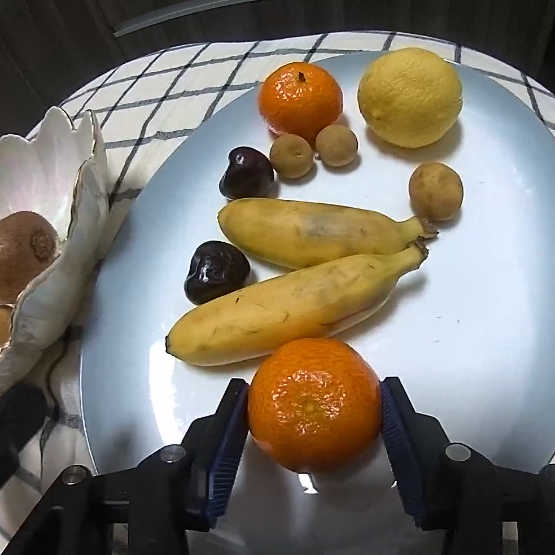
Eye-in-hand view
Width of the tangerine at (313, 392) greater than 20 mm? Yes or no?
yes

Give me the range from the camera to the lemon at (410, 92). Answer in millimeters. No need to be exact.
140

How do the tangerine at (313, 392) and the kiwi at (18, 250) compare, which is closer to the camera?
tangerine

